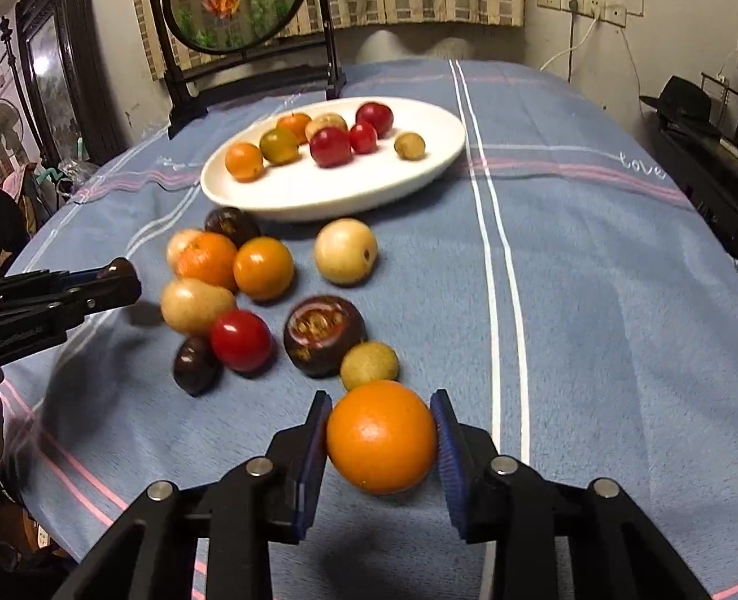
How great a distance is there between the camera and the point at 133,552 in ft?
0.145

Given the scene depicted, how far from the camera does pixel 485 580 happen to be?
91 millimetres

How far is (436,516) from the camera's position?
116mm

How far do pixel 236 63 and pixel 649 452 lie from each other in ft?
2.557

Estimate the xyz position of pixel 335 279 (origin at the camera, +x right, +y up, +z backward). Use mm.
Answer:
(-20, 12, -205)

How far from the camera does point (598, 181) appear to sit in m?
0.251

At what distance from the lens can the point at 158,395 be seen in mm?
171

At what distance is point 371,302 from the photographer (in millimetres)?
199

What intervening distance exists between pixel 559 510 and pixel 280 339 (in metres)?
0.163

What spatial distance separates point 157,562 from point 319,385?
0.129m

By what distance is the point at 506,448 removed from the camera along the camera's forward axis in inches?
5.14

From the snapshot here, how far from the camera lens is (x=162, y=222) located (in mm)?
310

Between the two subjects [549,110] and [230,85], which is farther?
[230,85]

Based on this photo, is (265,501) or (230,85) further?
(230,85)

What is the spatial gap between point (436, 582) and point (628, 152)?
433 millimetres

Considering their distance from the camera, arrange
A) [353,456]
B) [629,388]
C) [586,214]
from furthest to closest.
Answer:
[586,214] > [629,388] > [353,456]

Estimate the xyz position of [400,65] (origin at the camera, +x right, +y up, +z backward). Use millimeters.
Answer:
(59, 491, -607)

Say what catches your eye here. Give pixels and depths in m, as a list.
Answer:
- worktop [614, 339]: 0.153 m
- smooth orange fruit [381, 437]: 0.094 m
